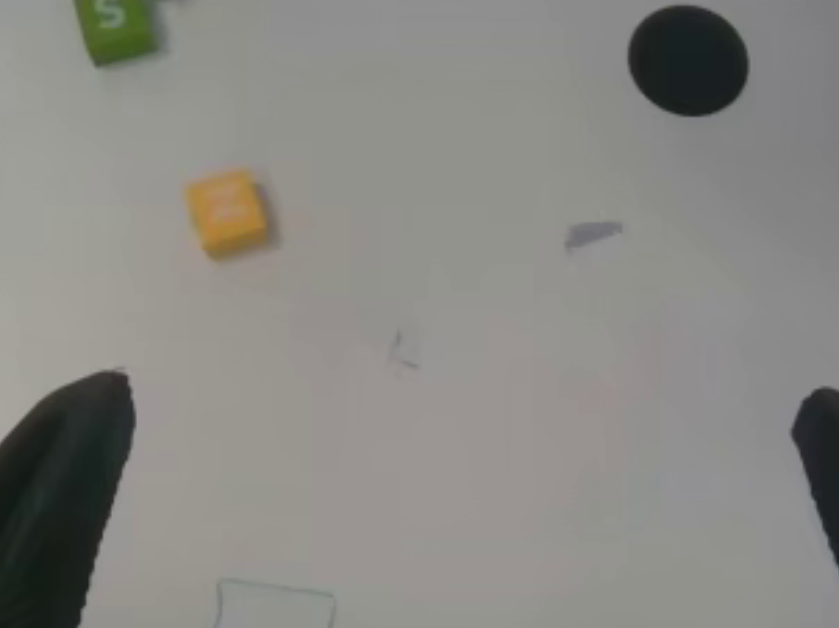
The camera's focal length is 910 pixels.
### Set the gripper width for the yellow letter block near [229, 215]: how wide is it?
around 2.9 cm

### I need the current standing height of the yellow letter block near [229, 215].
around 1.7 cm

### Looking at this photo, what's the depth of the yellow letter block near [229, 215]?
around 39.5 cm

